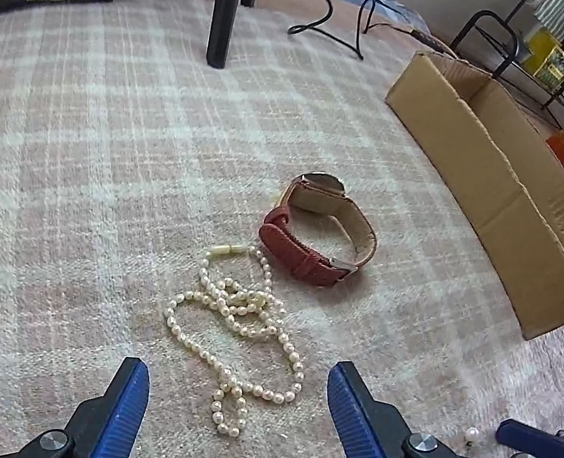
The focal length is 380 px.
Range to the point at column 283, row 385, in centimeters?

About 15.3 cm from the camera.

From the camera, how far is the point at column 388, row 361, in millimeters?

Depth: 182 mm.

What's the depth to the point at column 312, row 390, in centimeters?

About 15.7 cm from the camera.

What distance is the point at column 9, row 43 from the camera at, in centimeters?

I'd say 19.5 cm.

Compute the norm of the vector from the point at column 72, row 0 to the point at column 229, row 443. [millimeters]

Somewhere around 340 mm.

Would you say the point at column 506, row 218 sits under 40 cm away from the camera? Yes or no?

yes

